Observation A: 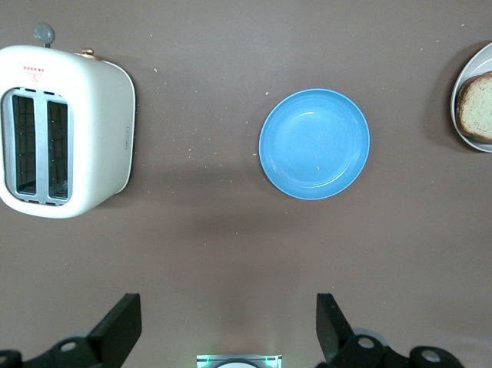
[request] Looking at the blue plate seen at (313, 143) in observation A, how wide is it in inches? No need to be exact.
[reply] 8
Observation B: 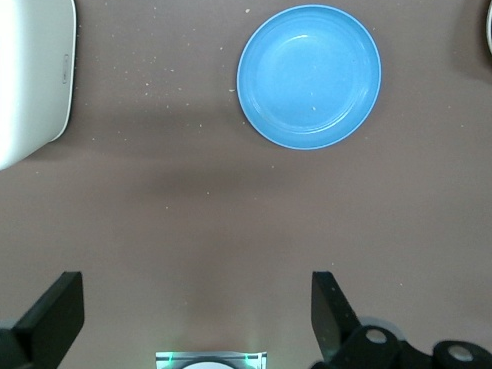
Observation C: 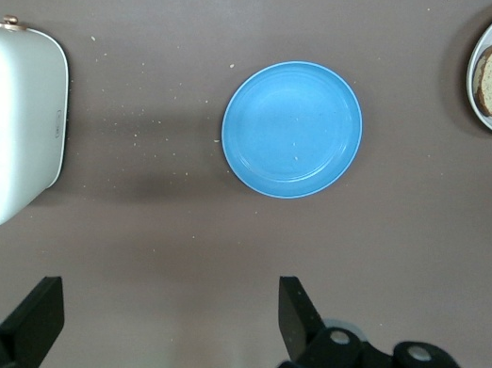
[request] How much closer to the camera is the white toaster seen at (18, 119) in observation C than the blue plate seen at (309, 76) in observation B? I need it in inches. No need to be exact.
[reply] 6
